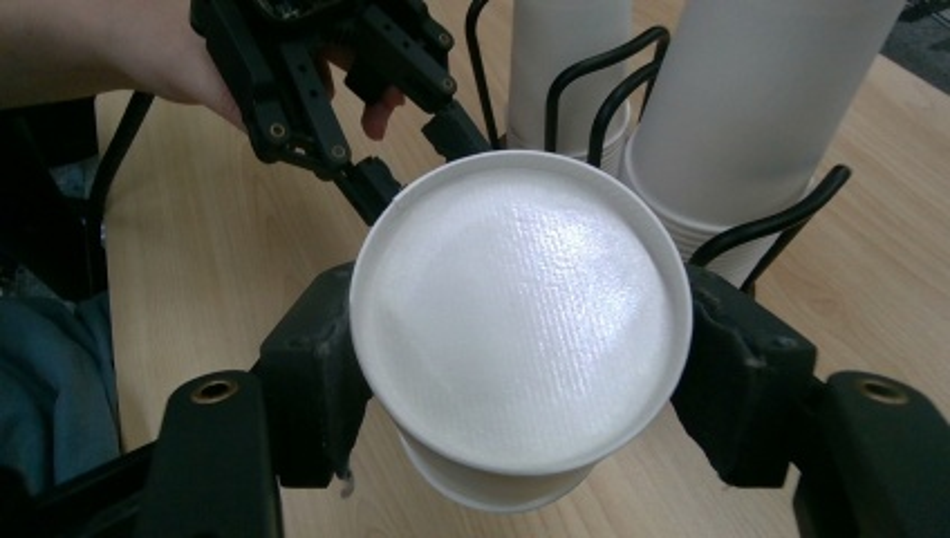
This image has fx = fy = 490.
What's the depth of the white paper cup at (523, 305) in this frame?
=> It's roughly 0.079 m from the lens.
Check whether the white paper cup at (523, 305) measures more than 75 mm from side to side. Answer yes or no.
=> no
